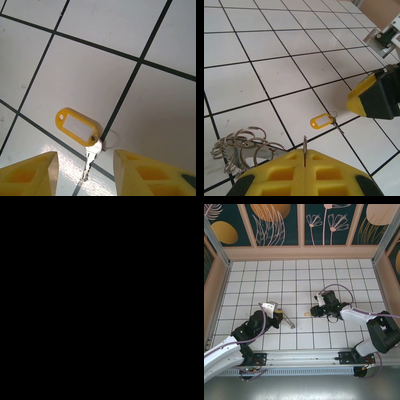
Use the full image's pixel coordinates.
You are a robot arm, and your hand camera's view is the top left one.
The off-center distance of the key at pixel [90, 157] from the gripper centerline is 0.5 cm to the right.
In camera coordinates, the key at pixel [90, 157] has a depth of 14.3 cm.
